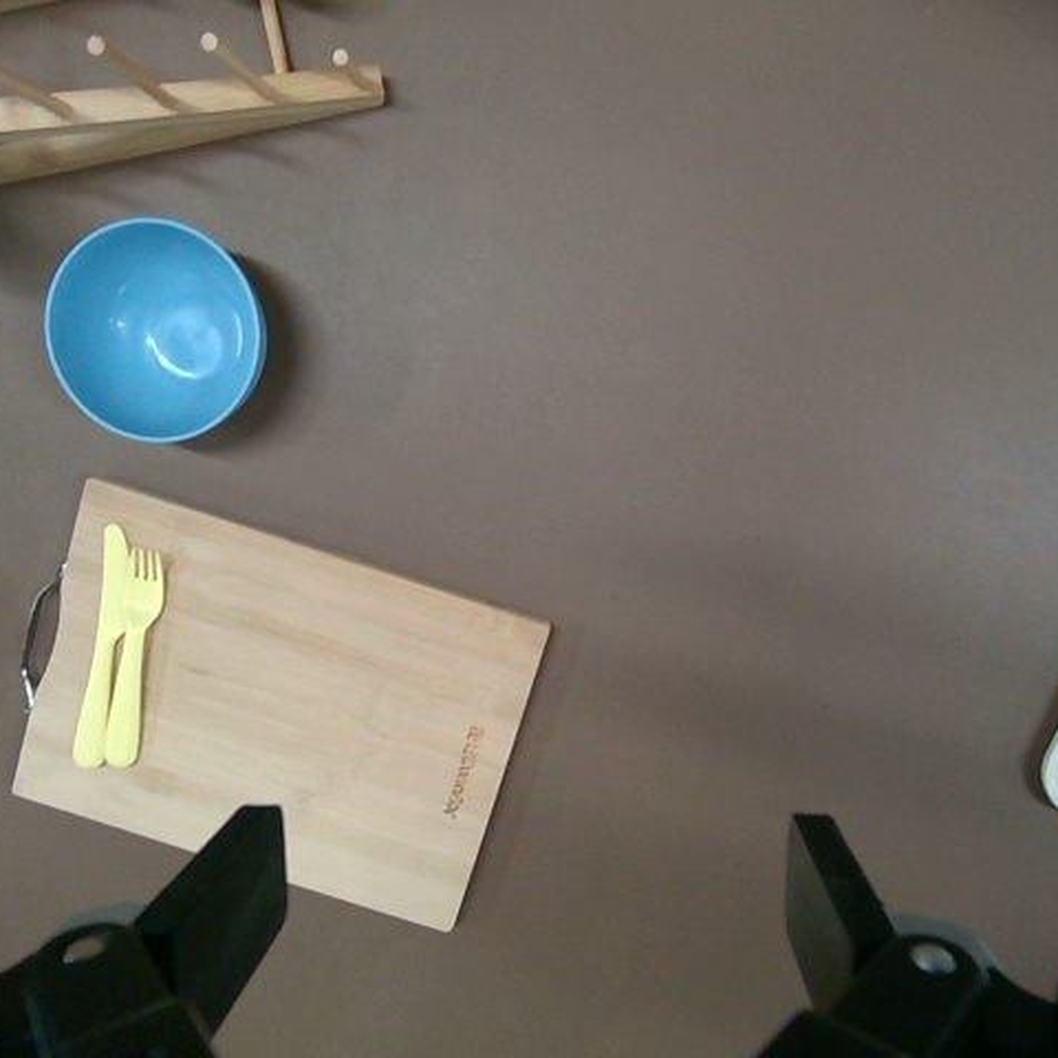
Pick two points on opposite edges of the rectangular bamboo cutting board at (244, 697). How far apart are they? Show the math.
Real size: about 32.5 cm
Edges: (56, 637), (503, 780)
Apparent size = sqrt((503 - 56)^2 + (780 - 637)^2) = 469 px
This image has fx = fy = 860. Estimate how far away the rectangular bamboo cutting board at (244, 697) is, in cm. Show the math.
Distance = focal length * real size / apparent size = 860 * 32.5 / 469 = 59.6 cm
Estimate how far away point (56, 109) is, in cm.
49.1
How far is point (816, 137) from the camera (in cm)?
55.4
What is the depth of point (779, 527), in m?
0.585
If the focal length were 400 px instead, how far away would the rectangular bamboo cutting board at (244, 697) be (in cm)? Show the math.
Distance = focal length * real size / apparent size = 400 * 32.5 / 469 = 27.7 cm
